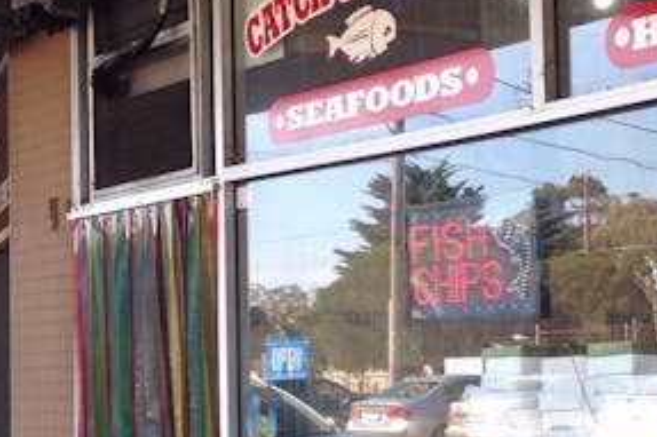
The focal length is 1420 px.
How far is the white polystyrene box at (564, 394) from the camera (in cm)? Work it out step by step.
Endpoints: (540, 394), (586, 394)
True size ≈ 12.7 cm
Size in the image = 586 − 540 = 46 px
Distance = focal length × true size / size in the image = 1420 × 12.7 / 46 = 392.0 cm
